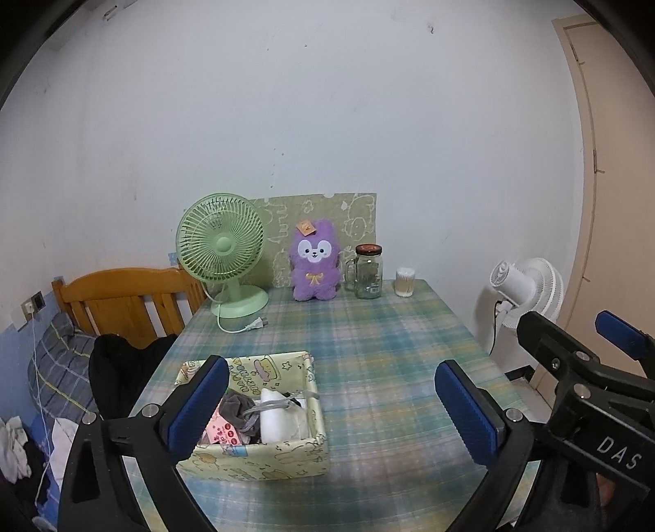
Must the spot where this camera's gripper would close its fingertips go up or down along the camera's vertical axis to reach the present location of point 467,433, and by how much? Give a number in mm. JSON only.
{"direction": "down", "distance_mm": 20}

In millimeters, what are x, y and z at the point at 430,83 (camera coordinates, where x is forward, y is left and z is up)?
(549, -315, 634)

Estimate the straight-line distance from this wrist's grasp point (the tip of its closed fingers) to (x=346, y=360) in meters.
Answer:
0.361

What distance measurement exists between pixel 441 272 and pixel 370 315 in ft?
1.197

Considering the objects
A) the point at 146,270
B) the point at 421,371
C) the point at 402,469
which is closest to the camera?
the point at 402,469

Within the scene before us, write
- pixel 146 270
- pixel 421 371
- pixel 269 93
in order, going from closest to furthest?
pixel 421 371, pixel 269 93, pixel 146 270

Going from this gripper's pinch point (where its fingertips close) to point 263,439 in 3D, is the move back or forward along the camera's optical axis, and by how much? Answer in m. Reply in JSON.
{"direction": "forward", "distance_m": 0.101}

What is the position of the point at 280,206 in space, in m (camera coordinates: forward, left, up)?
(0.698, 0.144, 0.233)

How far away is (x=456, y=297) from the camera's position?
2.825ft

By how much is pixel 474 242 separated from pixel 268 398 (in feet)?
2.705

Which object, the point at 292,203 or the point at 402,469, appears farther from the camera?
the point at 292,203

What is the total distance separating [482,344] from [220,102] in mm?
1370

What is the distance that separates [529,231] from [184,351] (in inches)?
48.54

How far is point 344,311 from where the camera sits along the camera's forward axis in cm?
64.5

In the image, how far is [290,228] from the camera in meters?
0.728

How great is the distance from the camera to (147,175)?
0.601 metres

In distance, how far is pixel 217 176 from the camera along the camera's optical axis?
0.639 m

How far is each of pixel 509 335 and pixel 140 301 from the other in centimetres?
162.4

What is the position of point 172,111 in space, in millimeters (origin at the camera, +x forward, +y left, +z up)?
(527, 492, 547)

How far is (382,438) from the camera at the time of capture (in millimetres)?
309

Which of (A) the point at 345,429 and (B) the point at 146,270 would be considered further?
(B) the point at 146,270

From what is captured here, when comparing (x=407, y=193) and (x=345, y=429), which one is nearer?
(x=345, y=429)

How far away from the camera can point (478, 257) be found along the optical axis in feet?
2.634

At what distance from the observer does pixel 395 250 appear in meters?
0.775

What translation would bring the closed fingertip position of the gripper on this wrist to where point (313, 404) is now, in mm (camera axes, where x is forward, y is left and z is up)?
(134, 18, -99)

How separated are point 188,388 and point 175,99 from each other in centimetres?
87.2

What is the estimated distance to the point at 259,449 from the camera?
208mm
